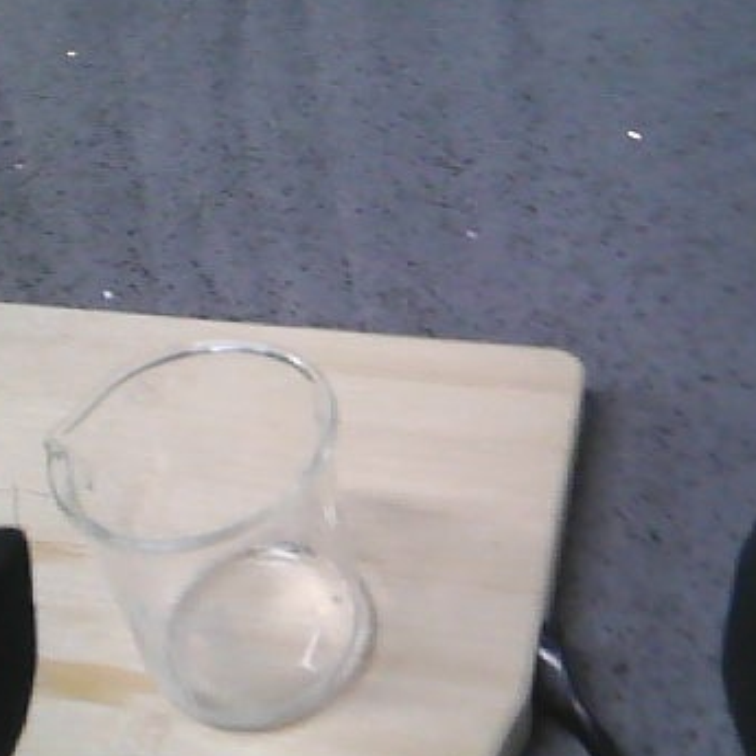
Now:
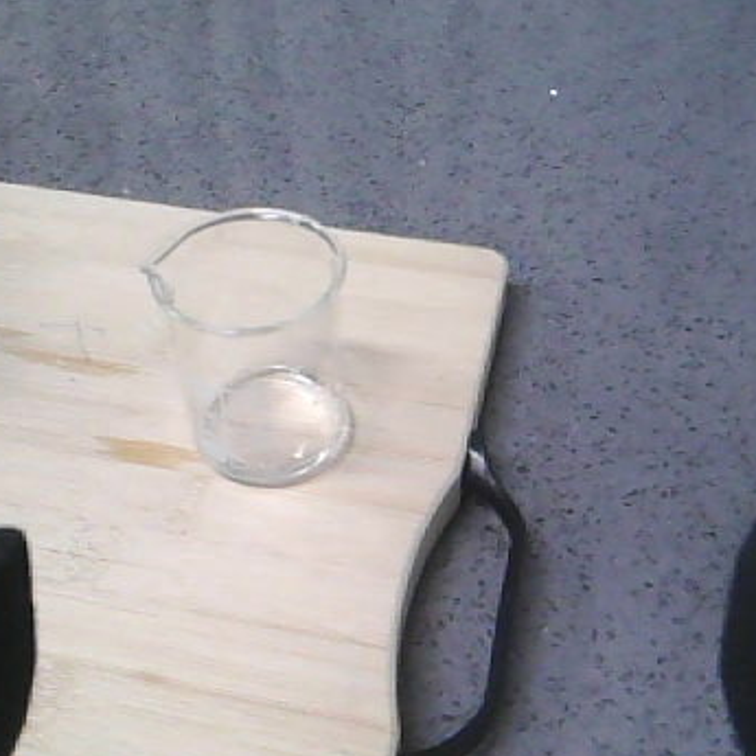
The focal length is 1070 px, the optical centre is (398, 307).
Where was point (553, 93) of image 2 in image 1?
[634, 136]
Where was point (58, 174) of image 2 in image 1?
[29, 277]
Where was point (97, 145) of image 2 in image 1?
[78, 239]
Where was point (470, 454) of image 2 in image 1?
[542, 660]
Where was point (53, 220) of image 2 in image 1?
[4, 341]
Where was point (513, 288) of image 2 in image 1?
[594, 396]
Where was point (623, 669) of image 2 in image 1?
out of view
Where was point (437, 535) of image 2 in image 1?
out of view
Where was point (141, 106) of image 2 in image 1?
[135, 187]
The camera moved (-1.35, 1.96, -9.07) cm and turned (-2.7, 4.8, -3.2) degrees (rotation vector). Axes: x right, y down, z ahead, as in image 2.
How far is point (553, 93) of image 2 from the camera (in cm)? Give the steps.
In image 1: (634, 136)
Lens distortion: small
Without the rotation = (634, 136) rotated by (2.7, -4.8, 3.2) degrees = (554, 98)
Shift in y = 98 − 93 = 5 px, too small to triangulate
Depth by eye ≈ 48.7 cm
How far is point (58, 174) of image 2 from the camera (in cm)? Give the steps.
In image 1: (29, 277)
Lens distortion: small
Without the rotation = (29, 277) rotated by (2.7, -4.8, 3.2) degrees = (-72, 201)
Shift in x = -72 − 58 = -130 px
Pixels from centre = -72 − 398 = -470 px
Depth = (focal length × move right − pixels from centre × move ahead) / shift = (1070 × (-1.35) − (-470) × (-9.07)) / (-130) = (-1444.5 − 4262.9) / (-130) = -5707.4 / (-130) = 43.9 cm
